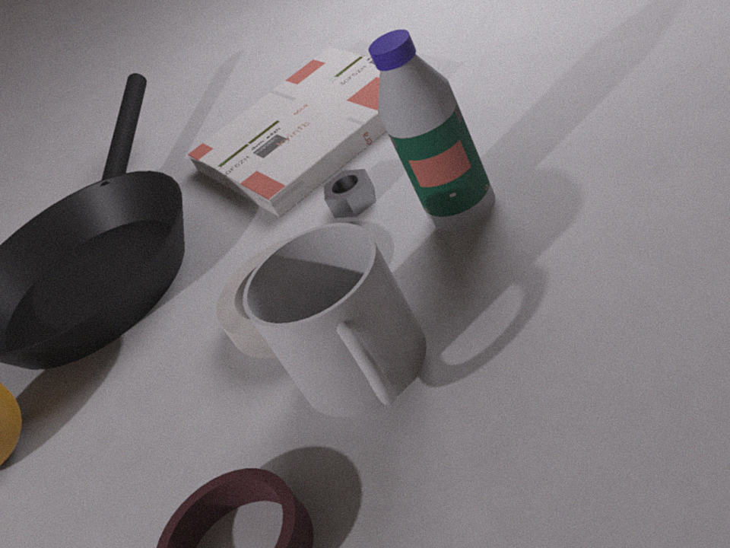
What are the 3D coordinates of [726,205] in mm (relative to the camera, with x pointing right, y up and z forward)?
(232, 44, 562)

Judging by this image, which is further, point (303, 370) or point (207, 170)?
point (207, 170)

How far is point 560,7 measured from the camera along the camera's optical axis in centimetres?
84.9

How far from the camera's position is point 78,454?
650mm

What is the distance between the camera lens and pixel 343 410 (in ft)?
1.84

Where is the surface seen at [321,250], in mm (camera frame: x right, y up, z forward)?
(-29, 16, 587)

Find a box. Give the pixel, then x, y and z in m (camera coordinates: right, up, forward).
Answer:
(297, 132), at (-0.064, 0.135, 0.835)

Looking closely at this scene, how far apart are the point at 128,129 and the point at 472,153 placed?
0.45 m

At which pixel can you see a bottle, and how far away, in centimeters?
(430, 135), 60.5 centimeters

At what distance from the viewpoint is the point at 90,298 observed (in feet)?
2.63

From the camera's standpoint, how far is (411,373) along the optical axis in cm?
56.0

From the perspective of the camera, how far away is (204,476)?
1.893 ft

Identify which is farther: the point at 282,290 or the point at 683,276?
the point at 282,290

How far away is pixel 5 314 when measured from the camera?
0.84 metres

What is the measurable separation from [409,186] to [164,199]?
25.4 centimetres

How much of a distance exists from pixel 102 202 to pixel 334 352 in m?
0.45

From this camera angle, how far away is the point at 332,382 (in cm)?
54.2

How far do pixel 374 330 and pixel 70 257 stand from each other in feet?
1.52
